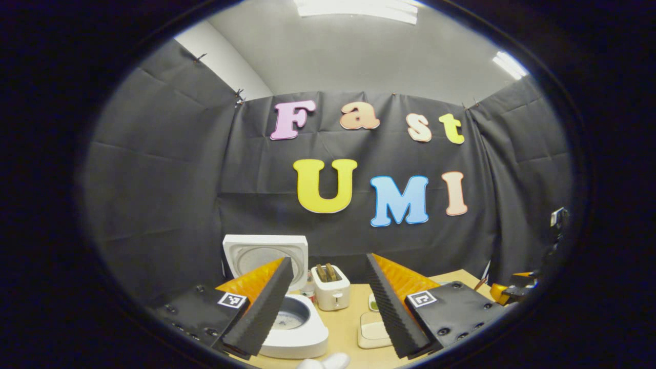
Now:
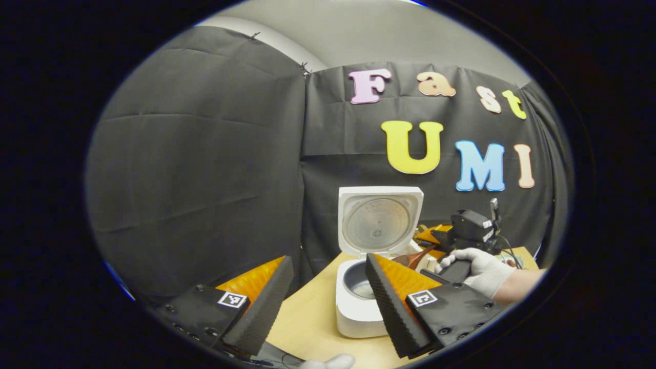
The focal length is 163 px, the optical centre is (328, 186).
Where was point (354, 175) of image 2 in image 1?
[266, 213]
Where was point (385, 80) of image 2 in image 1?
[308, 113]
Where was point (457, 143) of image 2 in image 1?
[372, 180]
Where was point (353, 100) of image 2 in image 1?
[272, 136]
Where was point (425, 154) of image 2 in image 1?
[336, 193]
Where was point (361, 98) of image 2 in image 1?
[280, 134]
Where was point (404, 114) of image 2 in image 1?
[318, 151]
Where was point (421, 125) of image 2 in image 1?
[334, 163]
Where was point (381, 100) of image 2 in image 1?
[298, 136]
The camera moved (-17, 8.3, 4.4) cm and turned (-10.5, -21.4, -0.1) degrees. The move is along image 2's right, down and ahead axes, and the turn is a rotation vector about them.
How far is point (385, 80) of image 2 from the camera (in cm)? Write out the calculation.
In image 1: (308, 113)
Lens distortion: too large to triangulate
Estimated depth ≈ 86.8 cm
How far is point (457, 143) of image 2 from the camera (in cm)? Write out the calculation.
In image 1: (372, 180)
Lens distortion: too large to triangulate
Estimated depth ≈ 69.0 cm
